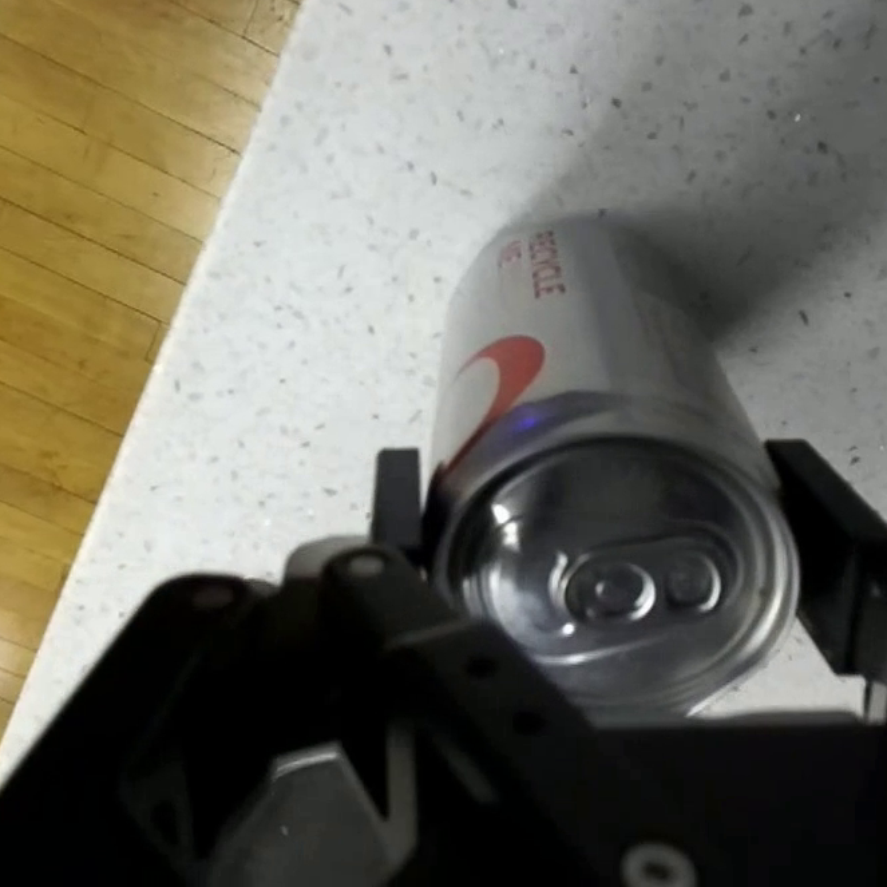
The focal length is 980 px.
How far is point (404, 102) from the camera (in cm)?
21.8
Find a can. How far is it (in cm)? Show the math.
Location: (610, 537)
Edges: (432, 547), (742, 409)
Size in the image = sqrt((742 - 432)^2 + (547 - 409)^2) = 339 px
True size: about 5.3 cm
Distance from the camera = focal length * true size / size in the image = 980 * 5.3 / 339 = 15.3 cm
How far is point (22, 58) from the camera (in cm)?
107.9
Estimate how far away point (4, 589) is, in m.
1.423
